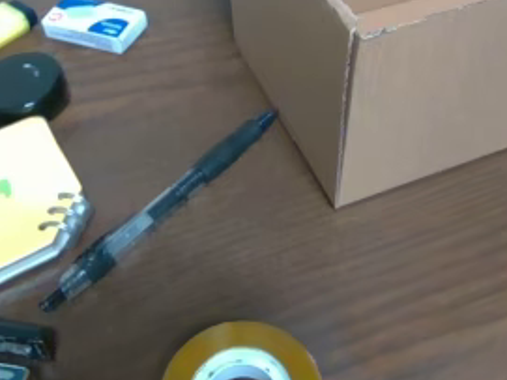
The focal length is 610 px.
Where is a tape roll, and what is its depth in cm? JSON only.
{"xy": [251, 350], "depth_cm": 21.4}
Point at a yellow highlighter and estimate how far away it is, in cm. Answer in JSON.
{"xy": [6, 21], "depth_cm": 36.0}
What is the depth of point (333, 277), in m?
0.253
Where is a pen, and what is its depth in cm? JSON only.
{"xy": [105, 253], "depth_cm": 25.6}
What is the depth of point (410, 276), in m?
0.253
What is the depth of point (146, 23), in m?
0.378
